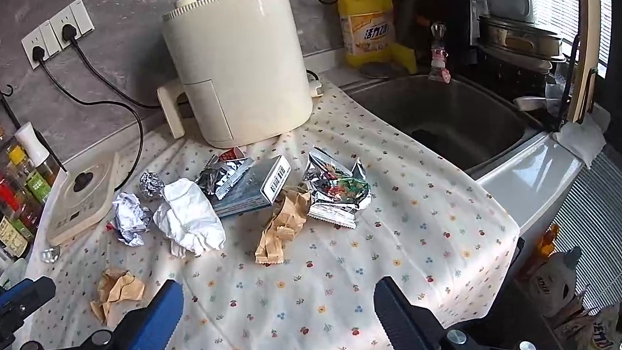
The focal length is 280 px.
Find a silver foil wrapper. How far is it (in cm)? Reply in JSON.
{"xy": [339, 192], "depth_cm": 30.3}
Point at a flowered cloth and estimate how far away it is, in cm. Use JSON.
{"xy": [266, 341], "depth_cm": 24.0}
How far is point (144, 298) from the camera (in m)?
0.299
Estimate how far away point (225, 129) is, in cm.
43.7
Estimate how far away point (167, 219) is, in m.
0.322
